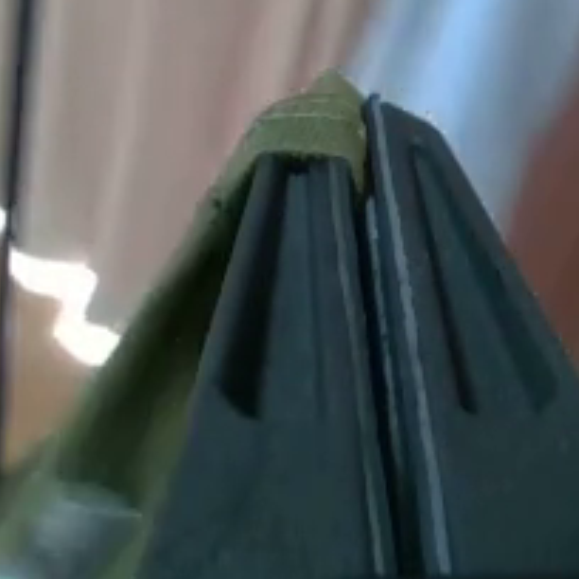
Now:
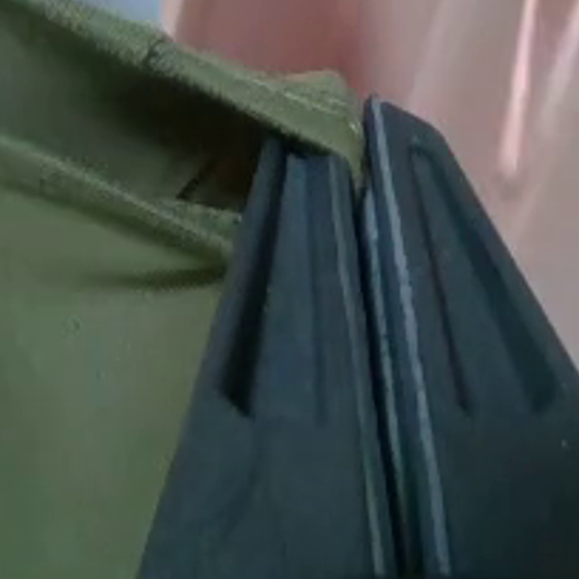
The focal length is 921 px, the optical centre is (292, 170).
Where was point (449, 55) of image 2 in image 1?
out of view
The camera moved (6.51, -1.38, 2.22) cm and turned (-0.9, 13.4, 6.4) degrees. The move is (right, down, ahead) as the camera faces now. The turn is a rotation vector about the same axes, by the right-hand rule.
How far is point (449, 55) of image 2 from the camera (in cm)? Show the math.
Same point in image 1: out of view, so can't triangulate
Depth ≈ 74.8 cm
